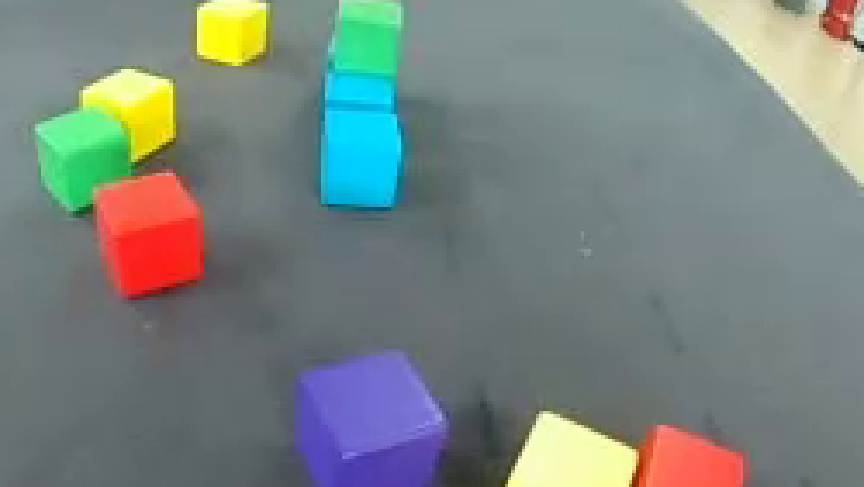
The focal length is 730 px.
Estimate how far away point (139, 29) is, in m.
0.435
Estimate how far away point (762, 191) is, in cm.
35.6
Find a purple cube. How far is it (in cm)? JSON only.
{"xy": [371, 419], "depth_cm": 18.1}
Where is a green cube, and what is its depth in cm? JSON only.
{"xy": [77, 143], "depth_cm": 26.9}
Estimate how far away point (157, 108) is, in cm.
31.1
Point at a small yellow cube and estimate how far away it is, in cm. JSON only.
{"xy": [571, 478], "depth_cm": 17.1}
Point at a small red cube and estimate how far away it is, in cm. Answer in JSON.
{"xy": [146, 212], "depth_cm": 23.8}
